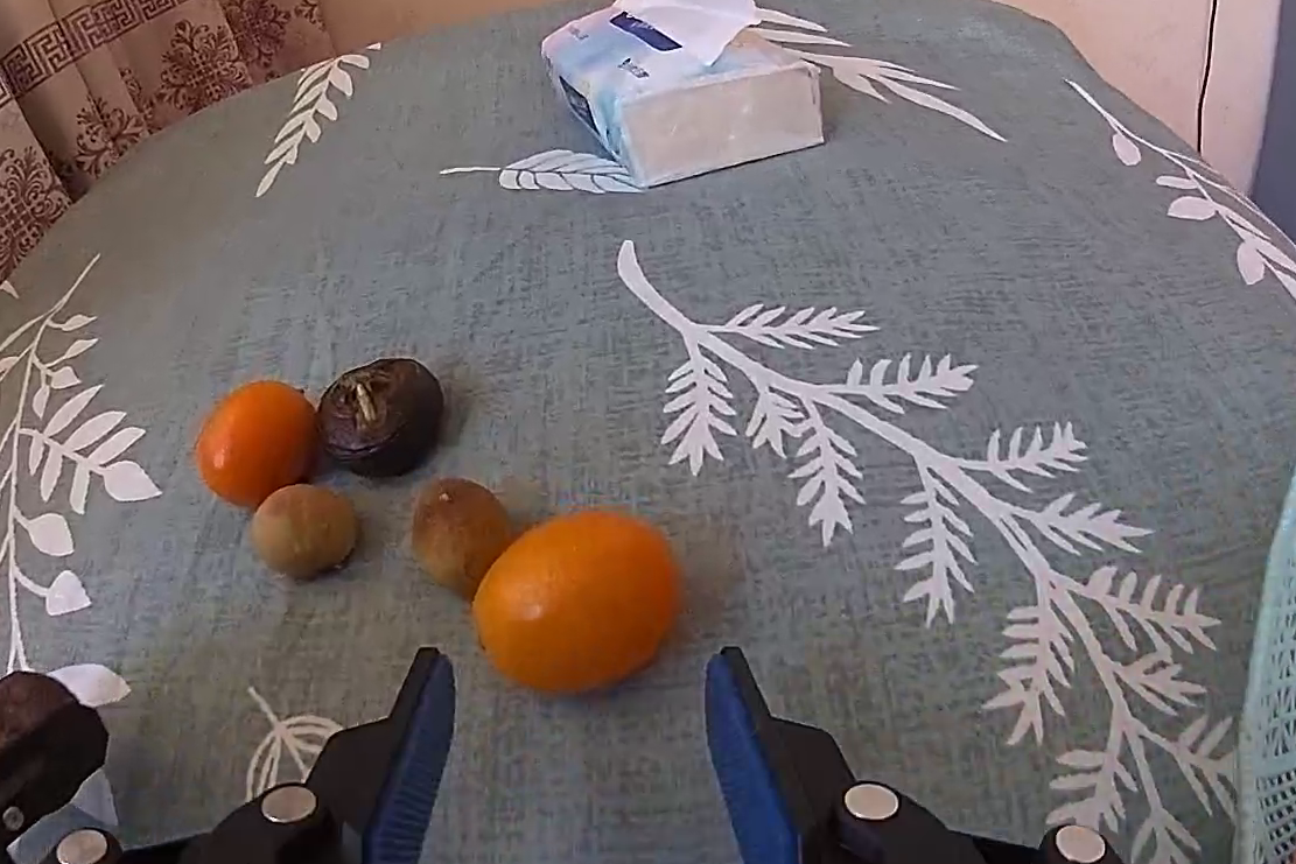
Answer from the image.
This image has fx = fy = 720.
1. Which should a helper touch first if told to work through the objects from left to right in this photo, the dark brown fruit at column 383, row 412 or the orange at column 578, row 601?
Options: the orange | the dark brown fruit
the dark brown fruit
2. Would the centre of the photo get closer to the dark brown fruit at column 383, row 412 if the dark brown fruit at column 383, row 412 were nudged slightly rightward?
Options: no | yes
yes
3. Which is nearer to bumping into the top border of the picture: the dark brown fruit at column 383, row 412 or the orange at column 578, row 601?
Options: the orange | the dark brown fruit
the dark brown fruit
